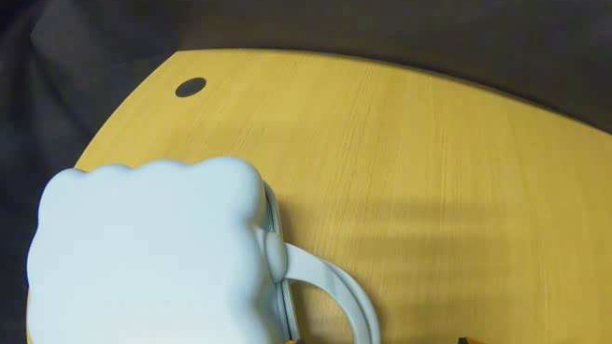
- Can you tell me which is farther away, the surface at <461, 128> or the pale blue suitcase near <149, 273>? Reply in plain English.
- Between the surface at <461, 128> and the pale blue suitcase near <149, 273>, the object deeper in the scene is the surface at <461, 128>.
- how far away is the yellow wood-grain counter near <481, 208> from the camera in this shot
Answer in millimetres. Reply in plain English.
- The camera is separated from the yellow wood-grain counter near <481, 208> by 309mm.
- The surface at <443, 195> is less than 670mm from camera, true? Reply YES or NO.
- YES
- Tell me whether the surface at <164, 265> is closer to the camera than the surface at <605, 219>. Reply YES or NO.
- YES
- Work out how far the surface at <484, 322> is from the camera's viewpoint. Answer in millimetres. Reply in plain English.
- The z-distance from the camera to the surface at <484, 322> is 227mm.
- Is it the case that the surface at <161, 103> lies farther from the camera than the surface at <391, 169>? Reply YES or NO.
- YES
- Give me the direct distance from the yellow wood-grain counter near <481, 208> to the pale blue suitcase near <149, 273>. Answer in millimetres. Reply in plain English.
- Going straight from the yellow wood-grain counter near <481, 208> to the pale blue suitcase near <149, 273> covers 346mm.
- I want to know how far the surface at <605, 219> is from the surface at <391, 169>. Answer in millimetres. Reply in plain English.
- The real-world distance between the surface at <605, 219> and the surface at <391, 169> is approximately 366mm.
